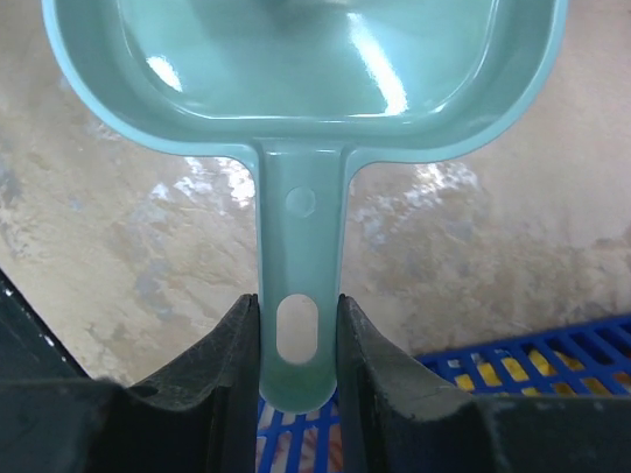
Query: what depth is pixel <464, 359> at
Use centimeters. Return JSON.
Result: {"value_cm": 28.9}
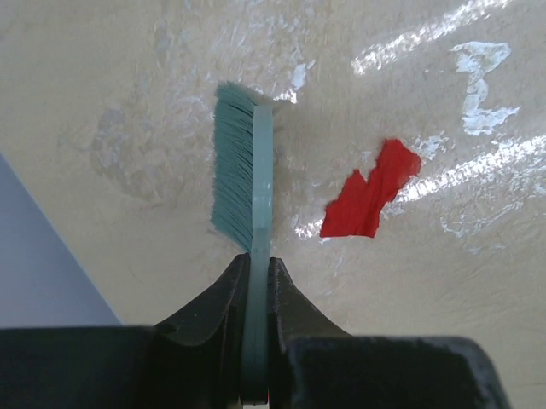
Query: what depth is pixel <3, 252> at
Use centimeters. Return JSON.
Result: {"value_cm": 27.4}
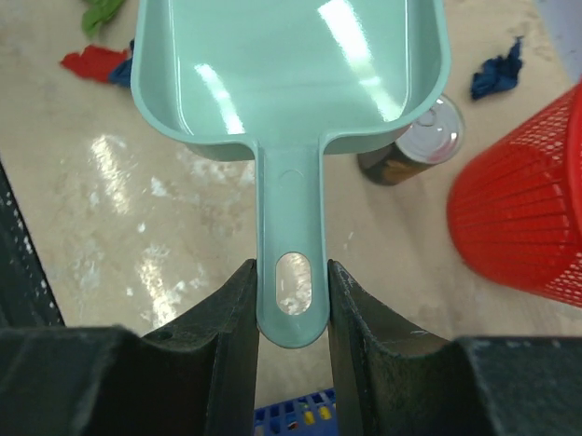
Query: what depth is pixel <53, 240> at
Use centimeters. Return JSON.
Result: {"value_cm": 39.4}
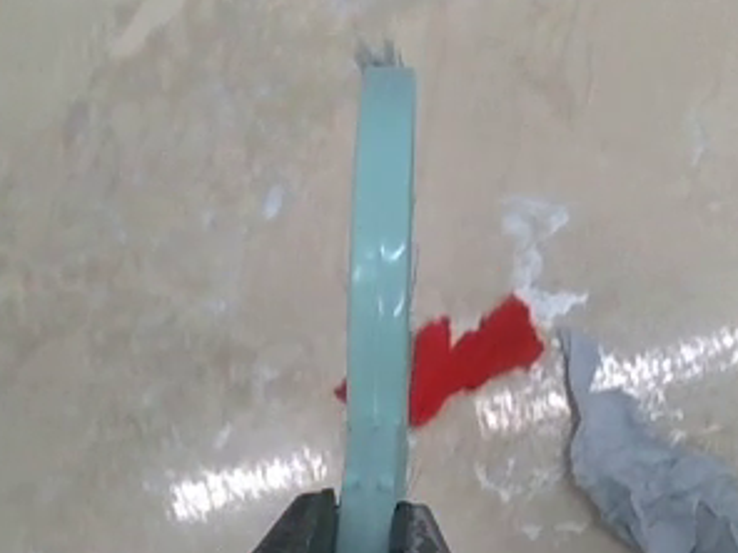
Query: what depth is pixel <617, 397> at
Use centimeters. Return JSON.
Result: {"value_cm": 40.1}
